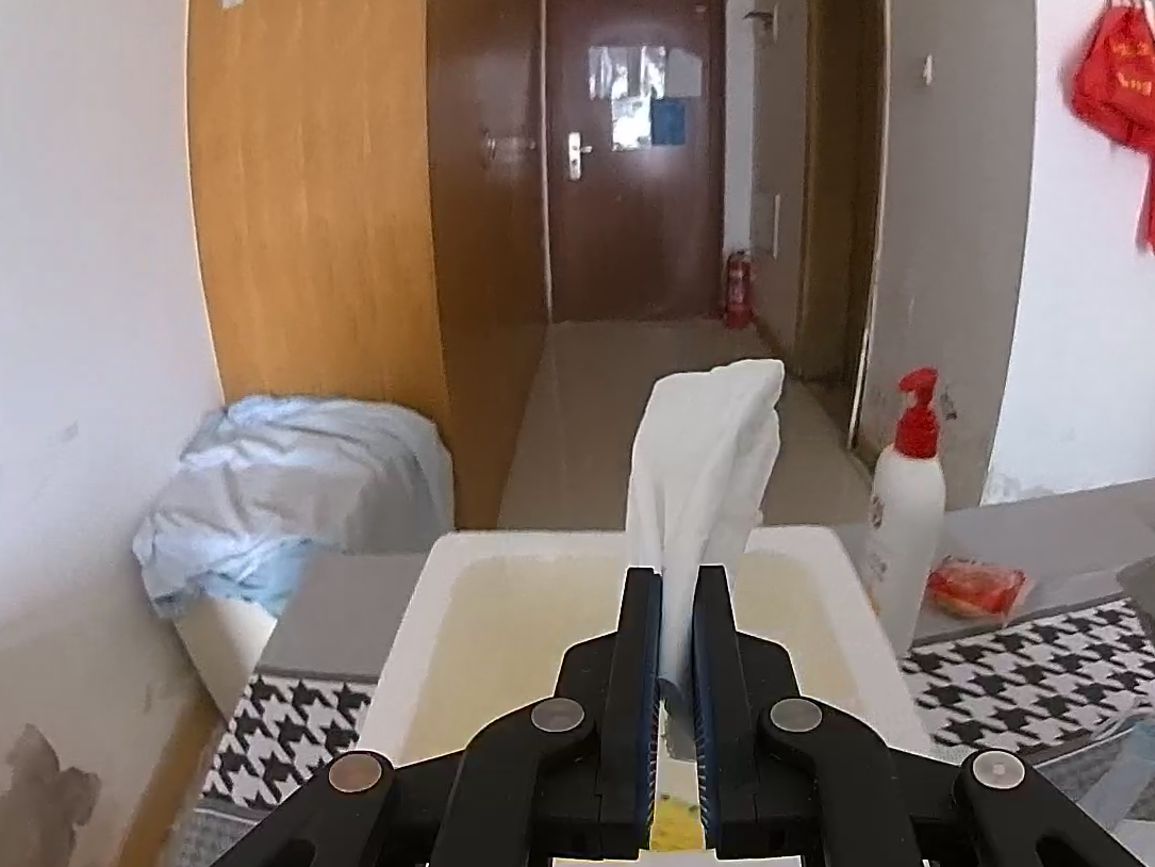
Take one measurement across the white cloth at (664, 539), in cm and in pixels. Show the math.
True size ≈ 2.4 cm
Endpoints: (625, 529), (737, 560)
Size in the image = √((737 - 625)² + (560 - 529)²) = 116 px
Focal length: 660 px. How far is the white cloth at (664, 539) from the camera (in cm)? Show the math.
Depth = focal length × true size / size in the image = 660 × 2.4 / 116 = 13.7 cm
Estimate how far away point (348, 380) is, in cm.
135.5
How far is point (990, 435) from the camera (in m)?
1.489
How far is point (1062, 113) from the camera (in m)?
1.157
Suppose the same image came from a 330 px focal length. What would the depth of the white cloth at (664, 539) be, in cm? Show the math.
Depth = focal length × true size / size in the image = 330 × 2.4 / 116 = 6.8 cm
